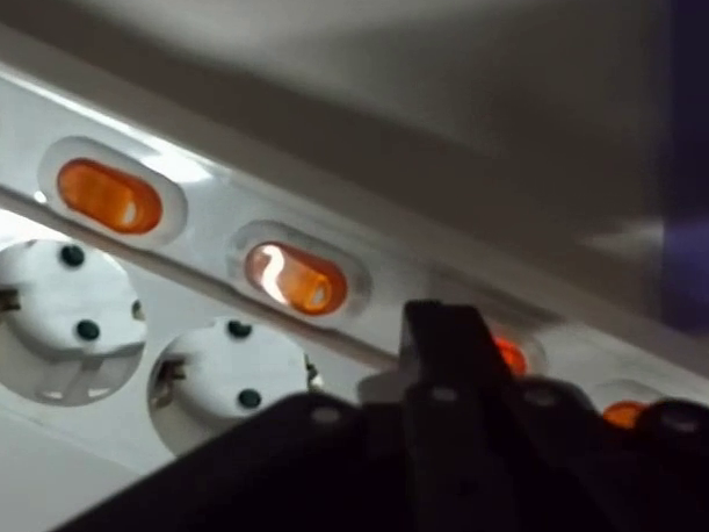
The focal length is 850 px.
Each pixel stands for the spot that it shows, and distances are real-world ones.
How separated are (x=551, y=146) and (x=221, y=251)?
0.08 m

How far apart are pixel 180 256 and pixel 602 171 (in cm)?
10.3

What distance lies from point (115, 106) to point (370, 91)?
0.199 ft

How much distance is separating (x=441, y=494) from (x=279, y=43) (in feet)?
0.42

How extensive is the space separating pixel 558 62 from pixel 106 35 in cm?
10.5

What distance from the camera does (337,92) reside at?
200 mm

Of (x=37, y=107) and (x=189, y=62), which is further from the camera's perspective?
(x=189, y=62)

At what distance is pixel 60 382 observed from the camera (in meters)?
0.19

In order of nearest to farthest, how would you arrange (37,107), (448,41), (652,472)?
(652,472), (37,107), (448,41)

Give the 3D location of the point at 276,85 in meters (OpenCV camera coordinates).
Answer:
(-0.019, -0.043, 0.200)

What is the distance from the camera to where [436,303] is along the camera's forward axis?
6.61 inches

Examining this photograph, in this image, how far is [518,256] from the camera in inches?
8.46

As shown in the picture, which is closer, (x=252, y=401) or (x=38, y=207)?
(x=38, y=207)

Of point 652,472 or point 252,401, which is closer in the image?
point 652,472

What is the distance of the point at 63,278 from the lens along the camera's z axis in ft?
0.63

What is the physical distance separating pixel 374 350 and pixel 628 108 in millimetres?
82

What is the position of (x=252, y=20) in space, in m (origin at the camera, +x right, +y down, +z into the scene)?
(-0.024, -0.056, 0.194)

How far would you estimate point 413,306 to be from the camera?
0.17m

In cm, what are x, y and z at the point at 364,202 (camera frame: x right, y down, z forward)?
(0.2, -1.4, 19.3)

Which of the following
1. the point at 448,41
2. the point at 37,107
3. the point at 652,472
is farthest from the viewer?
the point at 448,41

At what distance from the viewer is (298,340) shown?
0.597 feet

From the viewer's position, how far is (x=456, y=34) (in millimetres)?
197

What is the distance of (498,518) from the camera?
3.73 inches
